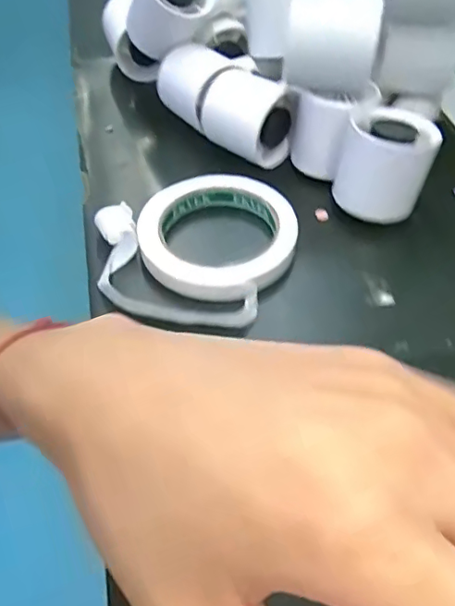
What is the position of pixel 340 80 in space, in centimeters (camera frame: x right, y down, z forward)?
(7.6, -14.9, 38.1)

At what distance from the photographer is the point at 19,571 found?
429 millimetres

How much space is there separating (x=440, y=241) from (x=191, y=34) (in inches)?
9.83

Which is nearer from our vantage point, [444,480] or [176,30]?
[444,480]

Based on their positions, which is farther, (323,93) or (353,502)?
(323,93)

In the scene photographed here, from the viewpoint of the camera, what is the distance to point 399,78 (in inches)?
16.45

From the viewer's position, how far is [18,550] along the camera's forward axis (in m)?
0.427

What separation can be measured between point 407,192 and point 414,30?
0.382 feet

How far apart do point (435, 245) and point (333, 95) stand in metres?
0.124

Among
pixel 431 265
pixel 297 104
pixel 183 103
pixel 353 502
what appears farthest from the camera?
pixel 183 103

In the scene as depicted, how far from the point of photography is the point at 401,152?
1.176 feet

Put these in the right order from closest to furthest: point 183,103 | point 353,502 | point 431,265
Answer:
point 353,502 → point 431,265 → point 183,103

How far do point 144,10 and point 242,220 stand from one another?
0.188m

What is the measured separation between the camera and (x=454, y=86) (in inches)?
18.16

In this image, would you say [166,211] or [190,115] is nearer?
[166,211]

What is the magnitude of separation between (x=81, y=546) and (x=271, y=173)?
0.337 meters

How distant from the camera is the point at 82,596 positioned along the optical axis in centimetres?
45.1

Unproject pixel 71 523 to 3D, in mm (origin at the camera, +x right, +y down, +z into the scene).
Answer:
(-126, 178, 438)

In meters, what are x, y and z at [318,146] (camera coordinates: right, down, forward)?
(0.065, -0.112, 0.405)

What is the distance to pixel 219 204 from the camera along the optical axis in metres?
0.401

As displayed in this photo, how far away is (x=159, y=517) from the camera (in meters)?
0.122

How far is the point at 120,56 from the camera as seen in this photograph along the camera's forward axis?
0.502 m

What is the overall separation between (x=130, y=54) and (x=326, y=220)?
0.238 metres
